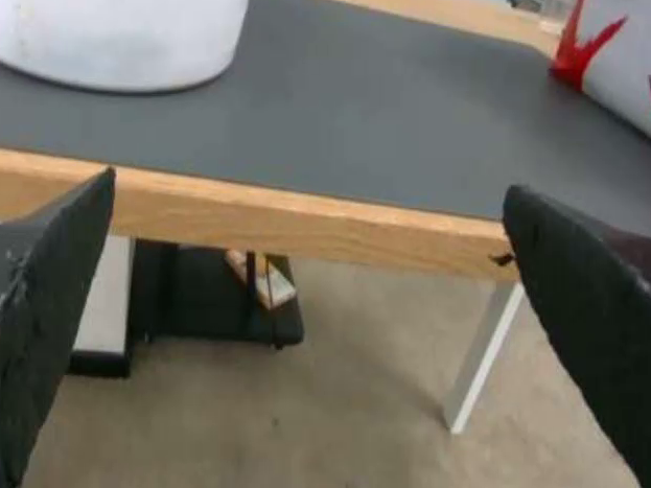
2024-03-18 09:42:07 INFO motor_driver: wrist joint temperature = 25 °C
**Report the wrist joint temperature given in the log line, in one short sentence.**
The wrist joint temperature is 25 °C.

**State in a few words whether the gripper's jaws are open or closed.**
Open, holding nothing

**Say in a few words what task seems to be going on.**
A gripper working at a table

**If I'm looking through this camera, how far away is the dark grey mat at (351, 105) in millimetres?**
Roughly 394 millimetres.

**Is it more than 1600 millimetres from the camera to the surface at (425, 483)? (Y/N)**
N.

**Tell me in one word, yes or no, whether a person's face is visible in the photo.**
No

